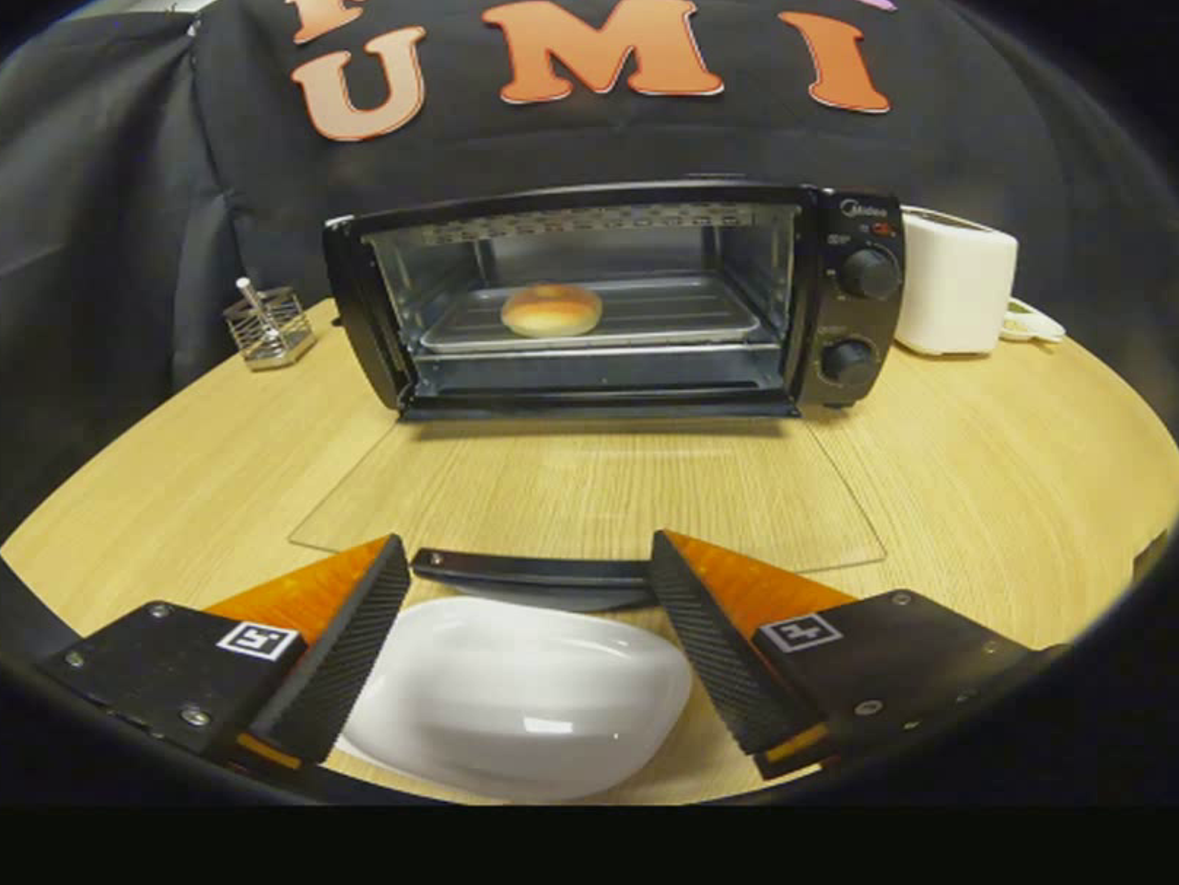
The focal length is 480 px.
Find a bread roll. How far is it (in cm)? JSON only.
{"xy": [551, 309], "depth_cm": 33.5}
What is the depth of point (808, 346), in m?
0.252
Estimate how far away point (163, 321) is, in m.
0.800
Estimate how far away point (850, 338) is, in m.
0.238
